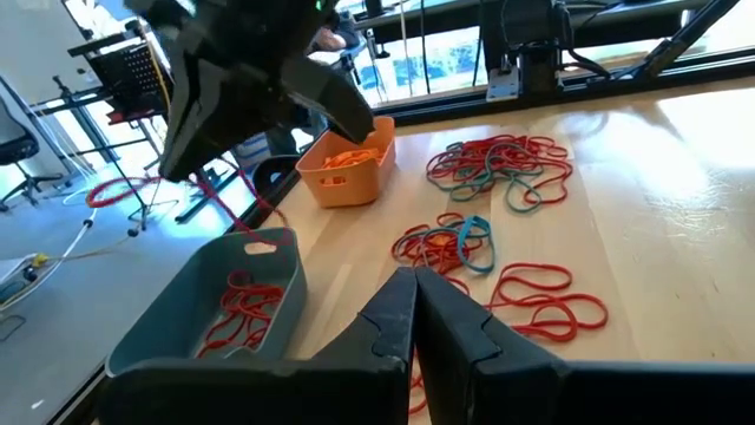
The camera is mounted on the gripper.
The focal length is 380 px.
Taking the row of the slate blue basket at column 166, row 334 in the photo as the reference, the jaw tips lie above it.
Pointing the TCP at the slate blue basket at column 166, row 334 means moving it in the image down.
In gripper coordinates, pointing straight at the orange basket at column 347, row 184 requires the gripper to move down.
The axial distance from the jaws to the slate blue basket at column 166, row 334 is 159 mm.
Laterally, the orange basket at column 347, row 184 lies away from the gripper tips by 51 mm to the left.
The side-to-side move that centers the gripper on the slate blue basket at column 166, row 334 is 184 mm to the left.
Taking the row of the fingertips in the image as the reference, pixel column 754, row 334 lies below it.
